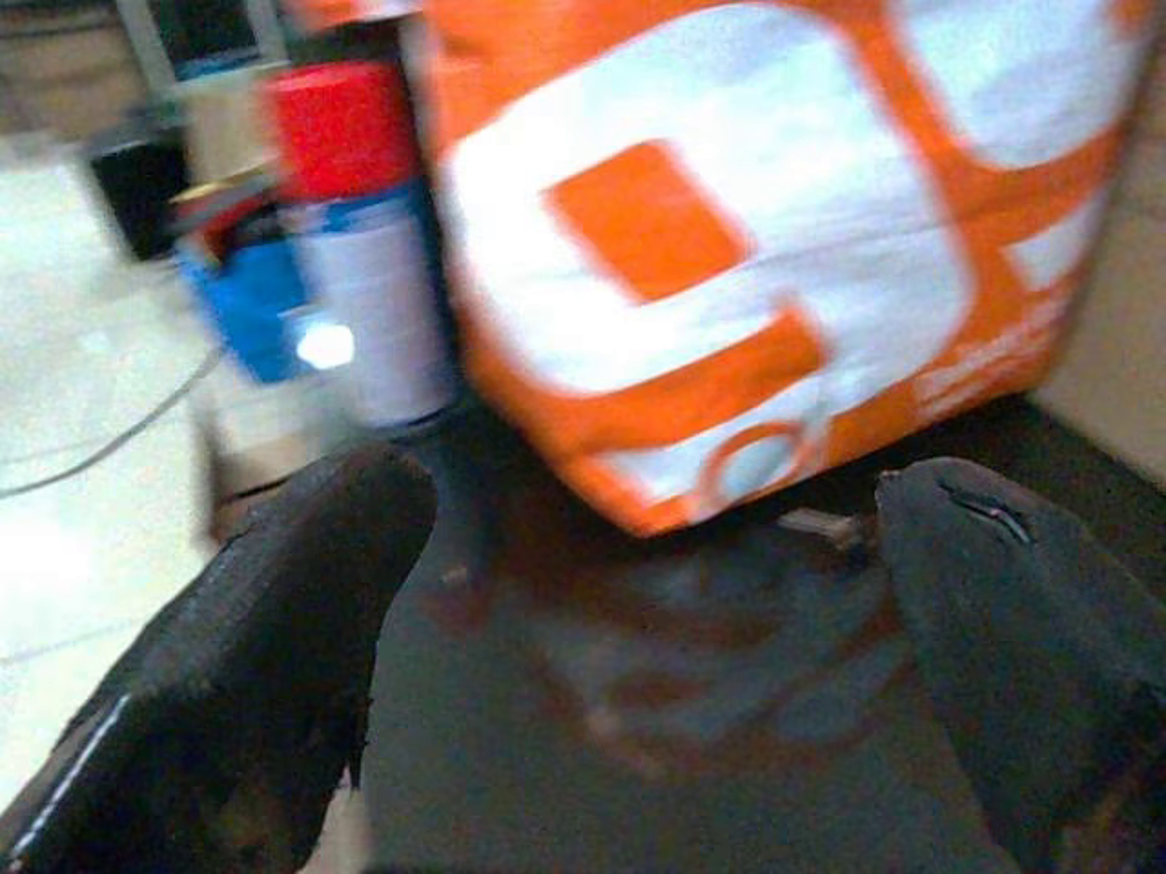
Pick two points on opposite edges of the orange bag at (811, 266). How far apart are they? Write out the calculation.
True size ≈ 30.3 cm
Endpoints: (458, 266), (1081, 266)
Apparent size = 1081 − 458 = 623 px
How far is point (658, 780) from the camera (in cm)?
27.6
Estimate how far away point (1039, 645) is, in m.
0.07
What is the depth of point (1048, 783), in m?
0.07
